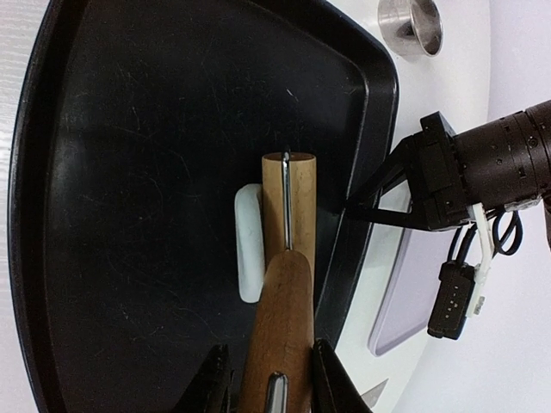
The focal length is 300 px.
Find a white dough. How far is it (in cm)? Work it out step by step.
Position in the image: (249, 249)
Opposite edges: (235, 244), (263, 243)
Size in the image = √((263 - 235)² + (244 - 243)²) = 28 px
Real size ≈ 1.7 cm
Depth = focal length · real size / size in the image = 300 · 1.7 / 28 = 18.2 cm
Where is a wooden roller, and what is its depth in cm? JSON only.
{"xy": [289, 202], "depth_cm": 14.8}
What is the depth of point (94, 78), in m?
0.116
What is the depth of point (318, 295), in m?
0.249
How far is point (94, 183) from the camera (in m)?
0.129
